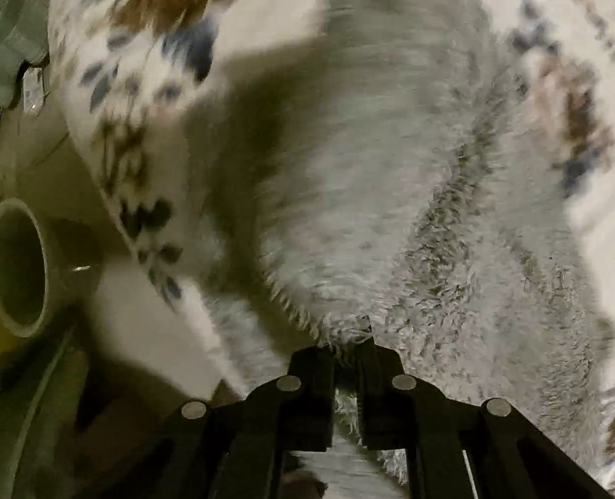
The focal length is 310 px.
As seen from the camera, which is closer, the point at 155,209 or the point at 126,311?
the point at 155,209

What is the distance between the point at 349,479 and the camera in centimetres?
14.7

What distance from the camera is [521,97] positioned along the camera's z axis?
17.1 centimetres

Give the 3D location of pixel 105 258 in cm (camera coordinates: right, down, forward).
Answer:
(-49.9, 2.5, 63.4)

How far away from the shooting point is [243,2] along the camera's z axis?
6.31 inches

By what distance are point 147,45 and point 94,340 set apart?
0.747 metres

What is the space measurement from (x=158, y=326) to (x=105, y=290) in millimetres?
168

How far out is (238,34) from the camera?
6.43 inches

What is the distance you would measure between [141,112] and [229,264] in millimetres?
122

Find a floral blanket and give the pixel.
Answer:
(140, 4)

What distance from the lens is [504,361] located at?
18.4 centimetres

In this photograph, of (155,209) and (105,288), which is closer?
(155,209)

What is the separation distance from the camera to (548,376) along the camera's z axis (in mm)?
188

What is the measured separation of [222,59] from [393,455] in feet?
0.848

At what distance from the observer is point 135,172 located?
176 millimetres

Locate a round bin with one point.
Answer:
(20,268)

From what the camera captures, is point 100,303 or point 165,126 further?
point 100,303

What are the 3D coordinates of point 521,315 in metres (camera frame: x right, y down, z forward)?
(0.158, 0.051, 0.184)

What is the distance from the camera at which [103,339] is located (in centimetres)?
63.7
